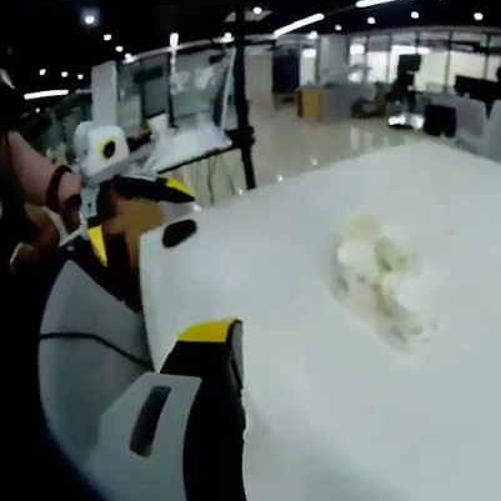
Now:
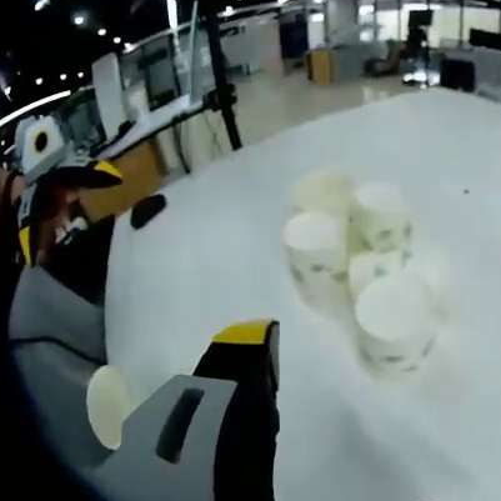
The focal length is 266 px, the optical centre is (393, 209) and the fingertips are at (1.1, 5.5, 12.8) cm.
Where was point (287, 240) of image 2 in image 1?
[341, 259]
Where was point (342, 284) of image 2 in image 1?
[375, 292]
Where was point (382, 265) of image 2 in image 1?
[402, 279]
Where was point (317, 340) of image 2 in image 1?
[357, 331]
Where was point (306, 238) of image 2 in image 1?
[355, 259]
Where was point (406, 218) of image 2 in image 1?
[413, 250]
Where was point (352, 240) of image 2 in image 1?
[380, 263]
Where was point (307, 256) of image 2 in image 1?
[357, 271]
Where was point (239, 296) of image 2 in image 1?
[288, 303]
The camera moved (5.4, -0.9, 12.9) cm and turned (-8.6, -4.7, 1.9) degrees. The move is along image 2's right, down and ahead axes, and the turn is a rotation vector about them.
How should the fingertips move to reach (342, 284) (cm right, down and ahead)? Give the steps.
Same point in image 1: (375, 292)
Lens distortion: small
Without the rotation = (375, 292) rotated by (8.6, 4.7, -1.9) degrees = (399, 250)
Shift in x = 399 - 342 = 57 px
Pixels from centre = 399 - 393 = 6 px
Depth = (focal length × move right - pixels from centre × move ahead) / shift = (266 × 5.4 - 6 × 12.9) / 57 = (1436.4 - 77.4) / 57 = 1359 / 57 = 23.8 cm
Right of the camera ≈ -4.7 cm
Down from the camera ≈ 7.0 cm
From the fingertips = (right, down, depth) - fingertips = (-4.7, 7.0, 23.8) - (1.1, 5.5, 12.8) = (-5.8, 1.5, 11.0) cm
Between the fingers? no
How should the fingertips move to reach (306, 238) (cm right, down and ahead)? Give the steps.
Same point in image 1: (355, 259)
Lens distortion: small
Without the rotation = (355, 259) rotated by (8.6, 4.7, -1.9) degrees = (379, 219)
Shift in x = 379 - 306 = 73 px
Pixels from centre = 379 - 393 = -14 px
Depth = (focal length × move right - pixels from centre × move ahead) / shift = (266 × 5.4 - (-14) × 12.9) / 73 = (1436.4 - (-180.6)) / 73 = 1617 / 73 = 22.2 cm
Right of the camera ≈ -7.5 cm
Down from the camera ≈ 2.5 cm
From the fingertips = (right, down, depth) - fingertips = (-7.5, 2.5, 22.2) - (1.1, 5.5, 12.8) = (-8.6, -3.0, 9.4) cm
Between the fingers? no
